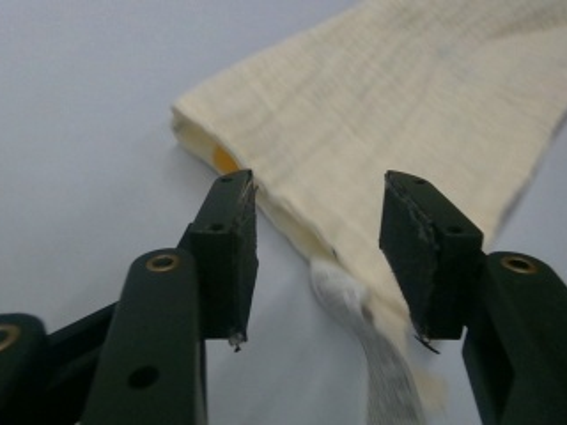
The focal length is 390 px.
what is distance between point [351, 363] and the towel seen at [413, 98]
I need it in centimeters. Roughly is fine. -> 15 centimeters
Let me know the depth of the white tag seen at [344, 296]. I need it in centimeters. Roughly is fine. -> The white tag seen at [344, 296] sits about 13 centimeters away.
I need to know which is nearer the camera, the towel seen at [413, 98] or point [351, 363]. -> Point [351, 363] sits closer.
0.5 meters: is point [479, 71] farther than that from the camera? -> no
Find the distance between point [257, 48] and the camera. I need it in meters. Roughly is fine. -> About 0.23 meters from the camera.
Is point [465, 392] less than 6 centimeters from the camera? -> no
